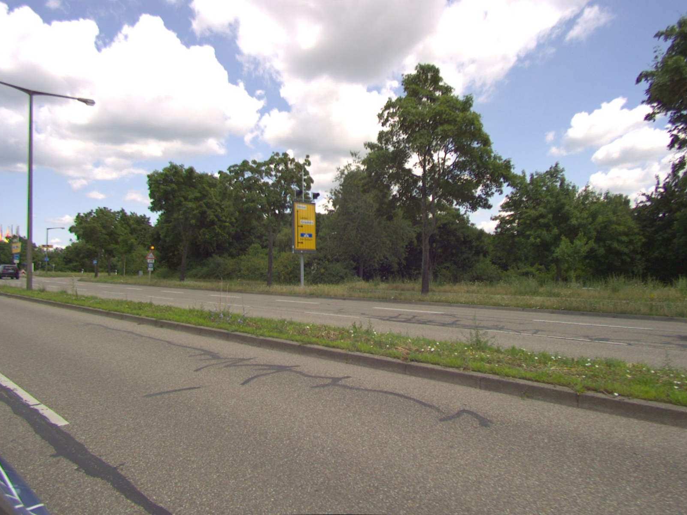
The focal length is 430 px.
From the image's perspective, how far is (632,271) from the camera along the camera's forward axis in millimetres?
33577

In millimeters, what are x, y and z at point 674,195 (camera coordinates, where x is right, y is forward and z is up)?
(26312, 34279, 4790)

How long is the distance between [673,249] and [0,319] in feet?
136

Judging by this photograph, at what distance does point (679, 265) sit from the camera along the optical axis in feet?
113

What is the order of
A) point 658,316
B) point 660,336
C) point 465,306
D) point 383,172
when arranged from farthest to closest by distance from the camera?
point 383,172, point 465,306, point 658,316, point 660,336

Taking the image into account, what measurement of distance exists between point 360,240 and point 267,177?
9.31 meters

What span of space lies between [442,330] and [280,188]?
69.1 feet

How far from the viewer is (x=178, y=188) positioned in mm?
35947

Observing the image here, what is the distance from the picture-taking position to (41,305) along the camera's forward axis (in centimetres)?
1635

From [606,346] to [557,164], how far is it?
32329 mm

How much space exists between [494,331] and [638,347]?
9.74 ft

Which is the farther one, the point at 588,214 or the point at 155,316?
the point at 588,214

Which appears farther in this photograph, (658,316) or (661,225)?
(661,225)

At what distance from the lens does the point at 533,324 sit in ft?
39.8

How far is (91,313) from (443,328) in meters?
10.3

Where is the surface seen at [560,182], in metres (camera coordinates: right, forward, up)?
(18.51, 36.62, 6.25)

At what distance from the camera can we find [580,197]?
34.9 m

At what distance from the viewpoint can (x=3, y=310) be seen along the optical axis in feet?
49.9

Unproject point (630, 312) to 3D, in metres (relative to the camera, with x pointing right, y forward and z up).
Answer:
(9.51, 14.29, -1.78)

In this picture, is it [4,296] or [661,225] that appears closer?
[4,296]

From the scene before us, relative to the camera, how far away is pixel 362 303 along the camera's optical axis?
21436 mm

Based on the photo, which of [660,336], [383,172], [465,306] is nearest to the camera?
[660,336]

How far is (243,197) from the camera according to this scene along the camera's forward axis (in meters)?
27.4
